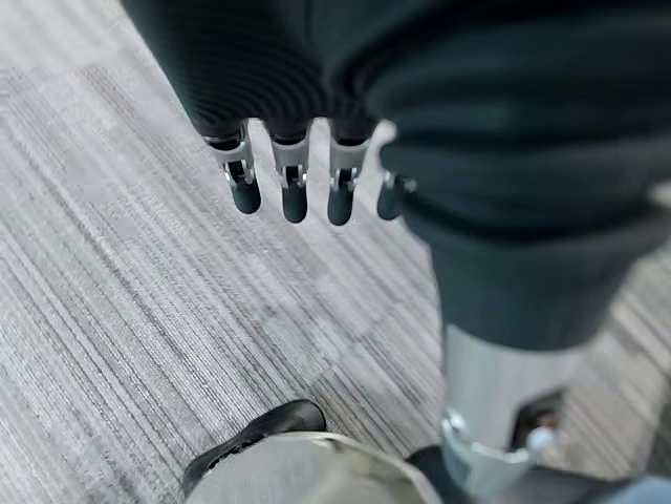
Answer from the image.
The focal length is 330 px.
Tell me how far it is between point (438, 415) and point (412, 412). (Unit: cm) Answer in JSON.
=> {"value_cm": 4.1}
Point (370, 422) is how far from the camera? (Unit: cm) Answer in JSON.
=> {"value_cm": 45.7}
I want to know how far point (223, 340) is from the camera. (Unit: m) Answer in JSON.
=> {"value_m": 0.450}
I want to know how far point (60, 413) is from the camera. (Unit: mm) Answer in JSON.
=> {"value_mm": 388}
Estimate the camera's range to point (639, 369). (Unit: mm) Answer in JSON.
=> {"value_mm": 591}
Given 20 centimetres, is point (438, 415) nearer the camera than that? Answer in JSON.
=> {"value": false}
